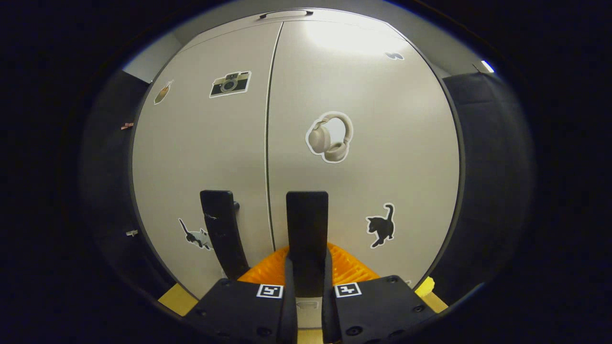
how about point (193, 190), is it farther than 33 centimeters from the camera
no
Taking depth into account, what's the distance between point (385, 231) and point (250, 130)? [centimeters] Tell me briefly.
Best guess: 18.0 centimeters.
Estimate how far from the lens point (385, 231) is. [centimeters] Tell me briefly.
Estimated at 14.0 centimeters.
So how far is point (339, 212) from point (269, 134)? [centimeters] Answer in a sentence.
It's about 10.3 centimeters.
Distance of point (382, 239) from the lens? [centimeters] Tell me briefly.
Roughly 14.1 centimeters.
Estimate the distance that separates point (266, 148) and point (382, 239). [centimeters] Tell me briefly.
16.0 centimeters
